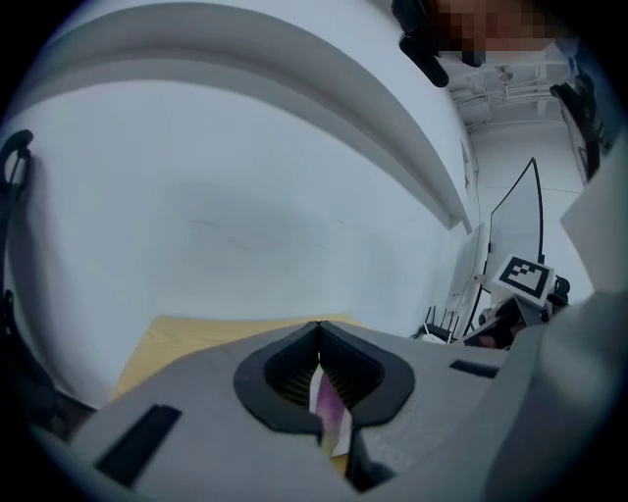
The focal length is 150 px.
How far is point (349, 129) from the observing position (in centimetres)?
44.2

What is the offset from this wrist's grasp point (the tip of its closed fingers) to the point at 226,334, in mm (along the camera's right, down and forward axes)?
(-218, 147, 182)

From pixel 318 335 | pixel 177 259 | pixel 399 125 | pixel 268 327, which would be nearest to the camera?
pixel 318 335

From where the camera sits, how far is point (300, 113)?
351mm

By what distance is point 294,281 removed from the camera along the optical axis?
0.430 meters

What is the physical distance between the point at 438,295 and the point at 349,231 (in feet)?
4.494

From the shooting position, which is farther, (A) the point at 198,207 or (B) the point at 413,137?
(B) the point at 413,137

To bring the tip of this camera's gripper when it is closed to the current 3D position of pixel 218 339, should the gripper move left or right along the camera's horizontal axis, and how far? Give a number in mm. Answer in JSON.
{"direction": "left", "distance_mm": 225}

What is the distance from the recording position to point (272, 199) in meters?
0.365

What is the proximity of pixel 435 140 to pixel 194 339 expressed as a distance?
43.13 inches

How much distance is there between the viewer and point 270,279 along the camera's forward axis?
1.292ft

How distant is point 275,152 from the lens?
1.132 feet

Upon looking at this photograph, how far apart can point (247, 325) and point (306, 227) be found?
31.7 centimetres

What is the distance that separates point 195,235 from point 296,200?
0.273 m

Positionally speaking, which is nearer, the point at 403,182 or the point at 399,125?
the point at 399,125

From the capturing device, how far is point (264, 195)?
35.4 centimetres

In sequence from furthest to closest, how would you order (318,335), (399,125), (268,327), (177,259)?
(399,125) > (268,327) > (177,259) > (318,335)

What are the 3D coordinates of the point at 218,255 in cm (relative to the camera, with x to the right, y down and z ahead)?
(-23.5, 1.2, 32.3)

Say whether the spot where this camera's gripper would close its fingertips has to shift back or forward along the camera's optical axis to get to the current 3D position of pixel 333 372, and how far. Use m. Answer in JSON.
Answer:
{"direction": "back", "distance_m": 0.025}

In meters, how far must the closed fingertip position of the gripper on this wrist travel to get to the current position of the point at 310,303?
0.377

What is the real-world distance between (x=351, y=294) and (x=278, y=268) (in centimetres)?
31.3

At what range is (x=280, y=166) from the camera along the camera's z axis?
1.179 feet

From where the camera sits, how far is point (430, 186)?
2.650 feet

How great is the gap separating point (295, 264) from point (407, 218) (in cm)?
63.1

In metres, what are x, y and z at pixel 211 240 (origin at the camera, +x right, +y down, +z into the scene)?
(-0.246, -0.023, 0.310)

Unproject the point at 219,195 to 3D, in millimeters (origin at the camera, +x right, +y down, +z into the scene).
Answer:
(-226, -130, 303)

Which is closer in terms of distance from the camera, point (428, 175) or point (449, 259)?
point (428, 175)
